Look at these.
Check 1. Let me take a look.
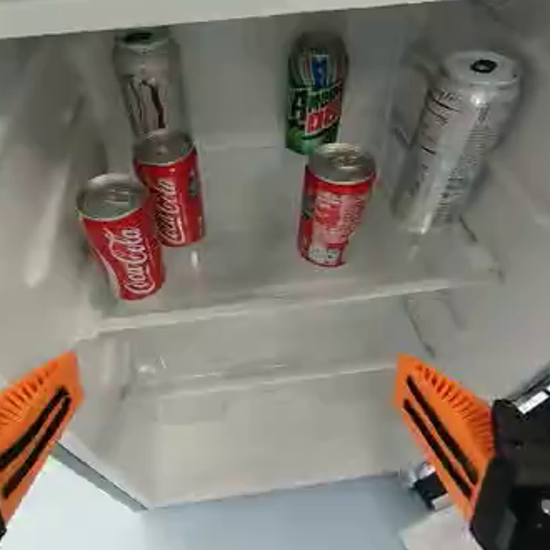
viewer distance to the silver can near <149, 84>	37.9 cm
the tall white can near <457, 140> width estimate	6.2 cm
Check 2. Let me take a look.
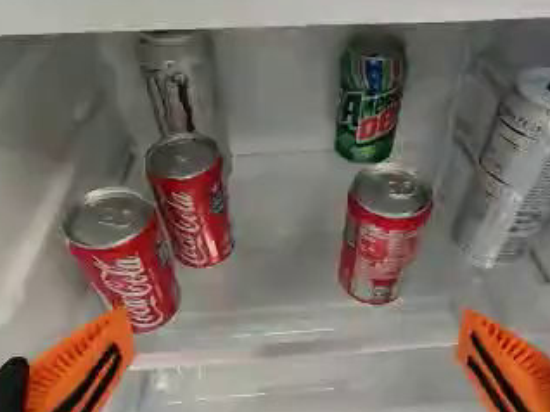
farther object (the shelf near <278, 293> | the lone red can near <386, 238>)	the shelf
